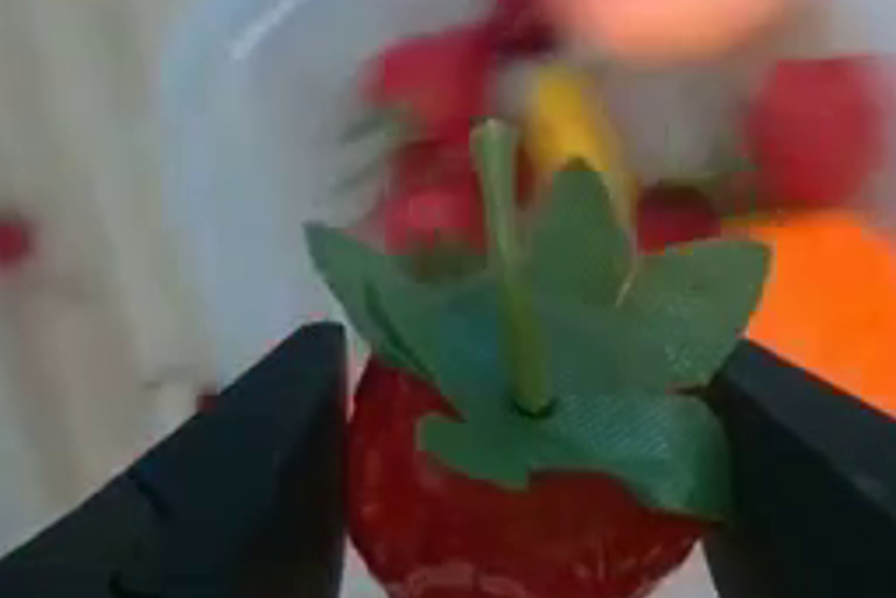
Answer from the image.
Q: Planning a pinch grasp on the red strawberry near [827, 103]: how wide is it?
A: Around 1.1 inches, I'd say.
